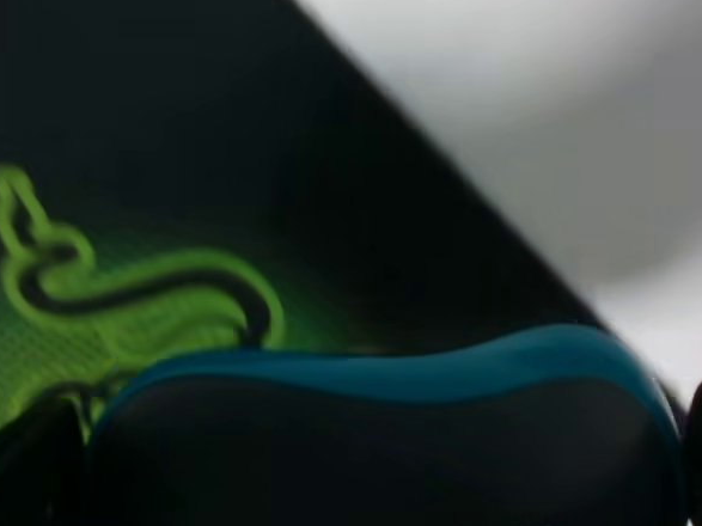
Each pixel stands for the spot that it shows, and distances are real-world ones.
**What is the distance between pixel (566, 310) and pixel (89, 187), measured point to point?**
About 13.4 cm apart.

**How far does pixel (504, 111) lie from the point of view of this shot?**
18.2 cm.

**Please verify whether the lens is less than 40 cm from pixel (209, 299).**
Yep.

